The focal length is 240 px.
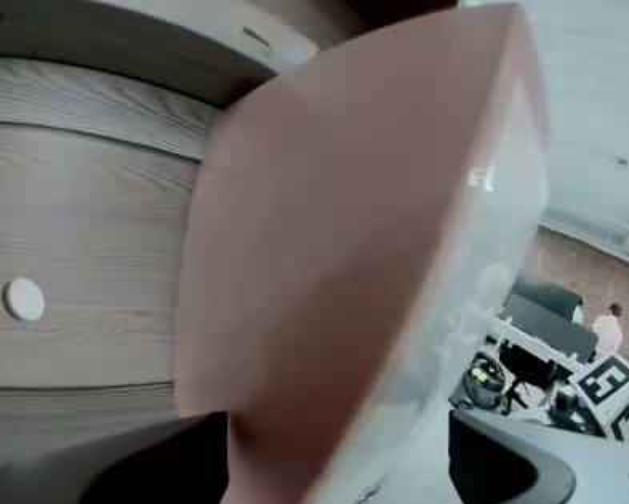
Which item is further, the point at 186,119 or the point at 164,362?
the point at 164,362

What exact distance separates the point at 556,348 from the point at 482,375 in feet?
2.48

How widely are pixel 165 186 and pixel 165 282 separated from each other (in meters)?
0.10

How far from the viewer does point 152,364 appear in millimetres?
258

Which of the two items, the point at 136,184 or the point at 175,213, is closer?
the point at 136,184

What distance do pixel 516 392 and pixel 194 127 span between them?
109.10 inches

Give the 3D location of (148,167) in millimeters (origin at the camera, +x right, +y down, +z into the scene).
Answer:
(-158, -86, 211)

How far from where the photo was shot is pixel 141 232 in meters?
0.22

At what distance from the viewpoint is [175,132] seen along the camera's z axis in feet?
0.67

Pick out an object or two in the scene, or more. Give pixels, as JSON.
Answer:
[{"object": "pink binder", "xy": [349, 232]}, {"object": "wood panel", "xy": [13, 200]}, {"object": "black-and-white marker cube", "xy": [615, 389]}]

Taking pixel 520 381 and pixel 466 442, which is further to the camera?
pixel 520 381

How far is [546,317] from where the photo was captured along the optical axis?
1.48m

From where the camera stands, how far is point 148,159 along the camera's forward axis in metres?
0.21

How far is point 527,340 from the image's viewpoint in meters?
1.47

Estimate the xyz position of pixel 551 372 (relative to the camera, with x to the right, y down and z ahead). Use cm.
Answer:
(219.8, 100.4, 144.4)

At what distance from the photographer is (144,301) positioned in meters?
0.24

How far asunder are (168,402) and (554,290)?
2691 mm

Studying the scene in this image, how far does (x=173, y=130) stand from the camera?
7.98 inches
